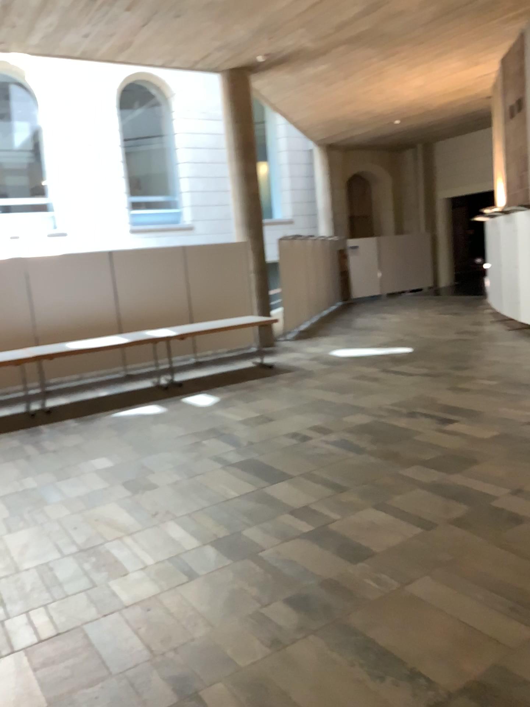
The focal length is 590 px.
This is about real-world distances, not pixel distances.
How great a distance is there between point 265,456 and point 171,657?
2.48 metres

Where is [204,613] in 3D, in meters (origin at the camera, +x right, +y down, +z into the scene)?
(-0.27, 1.22, 2.70)

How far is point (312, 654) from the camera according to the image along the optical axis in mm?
2352

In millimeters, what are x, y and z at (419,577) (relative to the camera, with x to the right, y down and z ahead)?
(743, 1103, 2828)

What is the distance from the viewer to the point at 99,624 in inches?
107

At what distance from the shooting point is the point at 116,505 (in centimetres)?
406

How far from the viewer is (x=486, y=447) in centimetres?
448

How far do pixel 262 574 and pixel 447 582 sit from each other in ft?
2.92

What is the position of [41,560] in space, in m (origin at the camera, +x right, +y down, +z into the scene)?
(-1.27, 1.22, 3.38)

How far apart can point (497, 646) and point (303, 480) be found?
2.02m

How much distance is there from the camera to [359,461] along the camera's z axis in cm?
448

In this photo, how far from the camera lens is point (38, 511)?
408cm

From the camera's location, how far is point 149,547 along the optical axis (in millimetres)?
3410

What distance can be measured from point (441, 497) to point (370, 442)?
123 centimetres

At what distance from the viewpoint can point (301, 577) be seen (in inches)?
115

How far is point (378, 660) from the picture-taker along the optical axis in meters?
2.28
